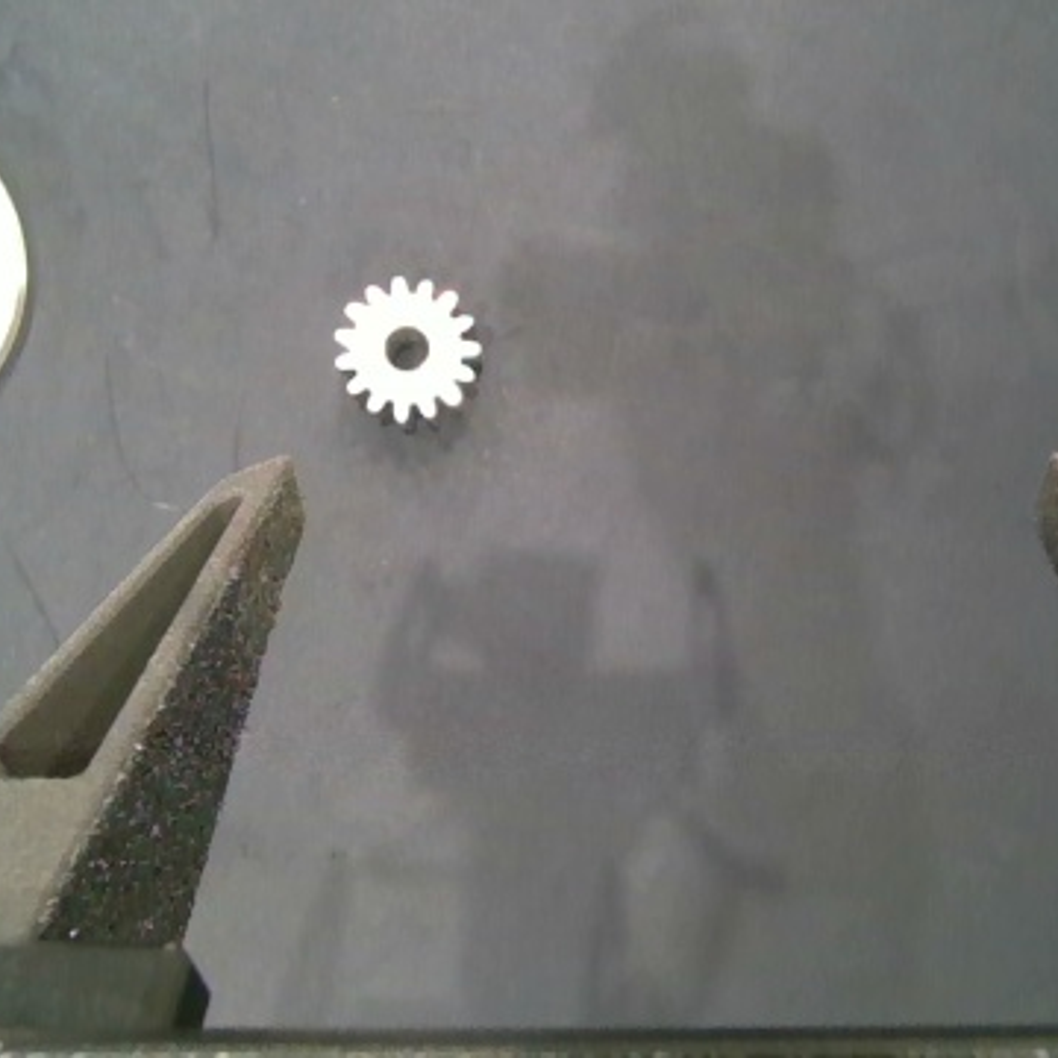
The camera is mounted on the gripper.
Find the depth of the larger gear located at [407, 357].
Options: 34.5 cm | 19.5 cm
34.5 cm
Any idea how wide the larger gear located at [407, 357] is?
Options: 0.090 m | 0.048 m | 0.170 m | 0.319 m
0.048 m
